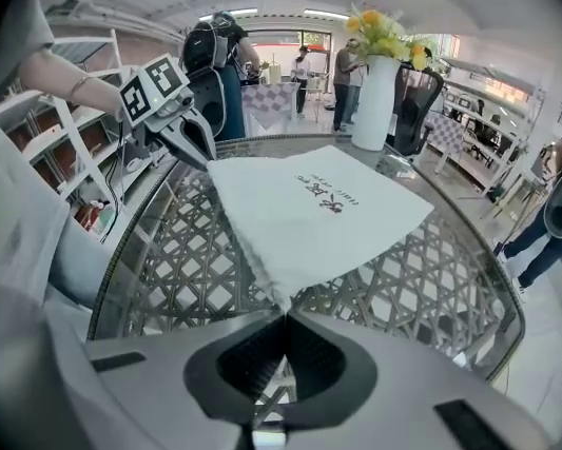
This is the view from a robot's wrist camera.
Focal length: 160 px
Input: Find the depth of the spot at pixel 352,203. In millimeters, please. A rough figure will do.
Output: 210 millimetres from the camera.
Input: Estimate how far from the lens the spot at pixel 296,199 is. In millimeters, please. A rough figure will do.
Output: I'd estimate 208 millimetres.
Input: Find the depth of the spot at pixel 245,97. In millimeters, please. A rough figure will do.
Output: Its depth is about 1245 millimetres.
